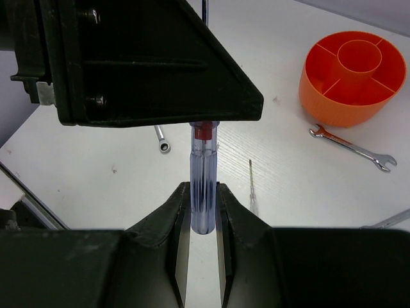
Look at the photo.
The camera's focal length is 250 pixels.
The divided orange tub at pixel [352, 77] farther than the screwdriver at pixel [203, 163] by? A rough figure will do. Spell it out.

ten inches

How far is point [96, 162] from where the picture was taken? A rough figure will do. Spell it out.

twenty-one inches

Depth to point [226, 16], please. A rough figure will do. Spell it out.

twenty-four inches

